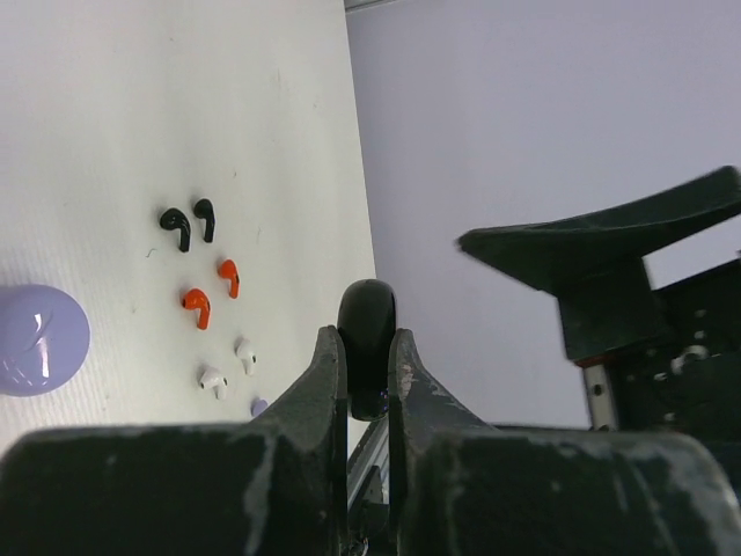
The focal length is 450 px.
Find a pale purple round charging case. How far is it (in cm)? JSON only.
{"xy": [44, 329], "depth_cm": 19.5}
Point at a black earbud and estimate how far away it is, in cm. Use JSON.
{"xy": [174, 219], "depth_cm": 29.6}
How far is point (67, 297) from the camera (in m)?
0.210
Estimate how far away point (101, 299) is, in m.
0.248
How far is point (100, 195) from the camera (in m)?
0.252
